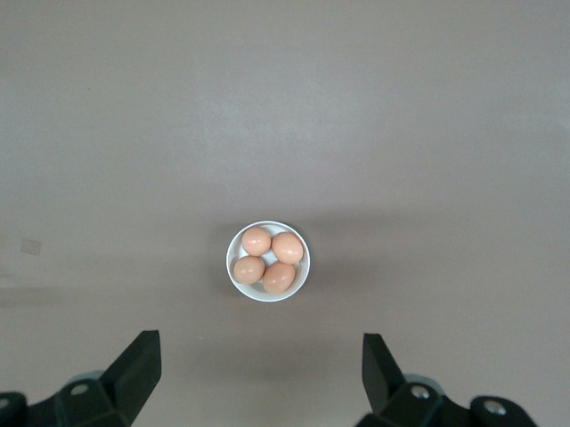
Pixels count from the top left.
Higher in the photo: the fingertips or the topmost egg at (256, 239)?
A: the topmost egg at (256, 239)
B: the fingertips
A
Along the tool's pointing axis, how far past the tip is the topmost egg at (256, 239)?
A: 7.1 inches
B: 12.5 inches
B
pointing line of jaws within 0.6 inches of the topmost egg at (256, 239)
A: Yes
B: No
B
